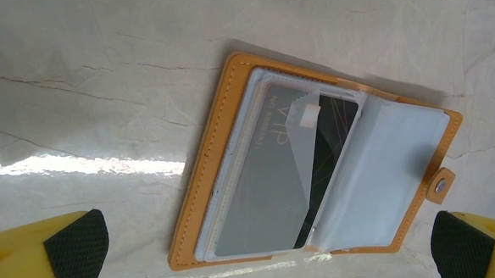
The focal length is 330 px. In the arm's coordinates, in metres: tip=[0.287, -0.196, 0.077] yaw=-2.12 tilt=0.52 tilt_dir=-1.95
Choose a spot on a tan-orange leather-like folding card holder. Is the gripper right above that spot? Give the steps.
Tan-orange leather-like folding card holder: pixel (207, 158)
Where the gripper would land: (202, 147)
Gap right in the picture ≈ 0.002 m
Gap up in the picture ≈ -0.005 m
Picture right, in the arm's axes = (cos(yaw), sin(yaw)) = (cos(-2.12), sin(-2.12)) = (-0.522, -0.853)
Picture up, in the arm's axes = (-sin(yaw), cos(yaw)) = (0.853, -0.522)
Move = gap right × picture right + gap up × picture up = 0.002 × (-0.522, -0.853) + (-0.005) × (0.853, -0.522) = (-0.005, 0.001) m
Goal = tip + move = (0.287, -0.196) + (-0.005, 0.001) = (0.282, -0.195) m
Distance to move = √((-0.005)² + 0.001²) = 0.005 m
Lined up (within 0.02 m)? 0.005 < 0.02, so yes
